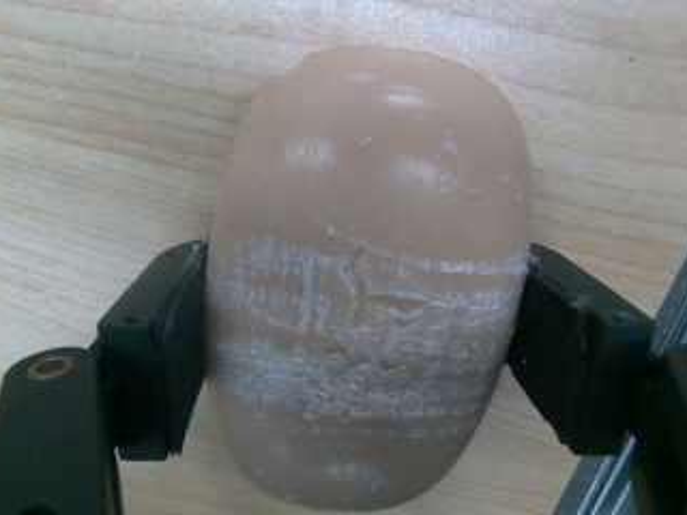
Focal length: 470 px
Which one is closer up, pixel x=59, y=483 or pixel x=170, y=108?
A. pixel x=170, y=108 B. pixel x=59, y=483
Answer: B
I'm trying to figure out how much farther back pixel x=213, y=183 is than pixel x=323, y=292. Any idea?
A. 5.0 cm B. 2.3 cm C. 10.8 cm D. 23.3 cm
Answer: B
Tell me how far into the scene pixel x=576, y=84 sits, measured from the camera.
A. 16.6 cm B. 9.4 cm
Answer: B
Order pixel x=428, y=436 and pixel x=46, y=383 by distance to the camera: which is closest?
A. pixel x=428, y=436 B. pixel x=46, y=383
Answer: B
